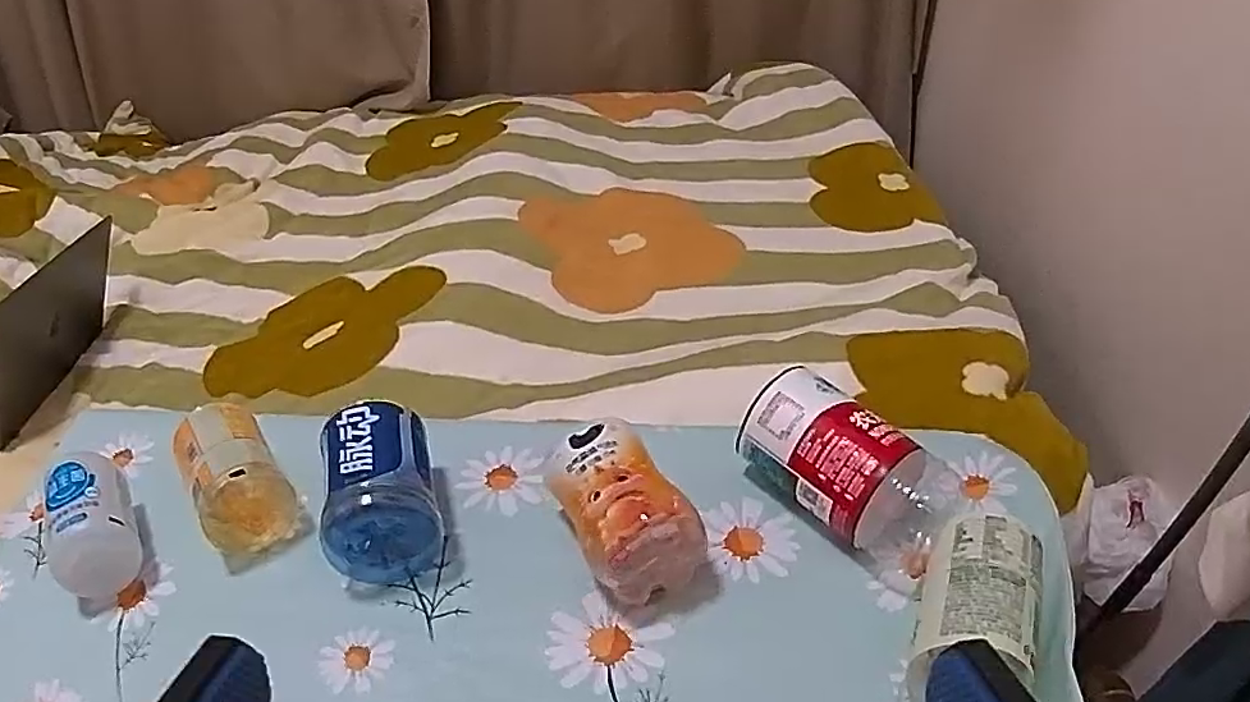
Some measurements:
Tell me if the orange cartoon cup would slide into a 100 mm opening without touching the sides. Yes or no?
Answer:
Yes
how long the orange cartoon cup in real life
Give it in mm.
Answer:
96 mm
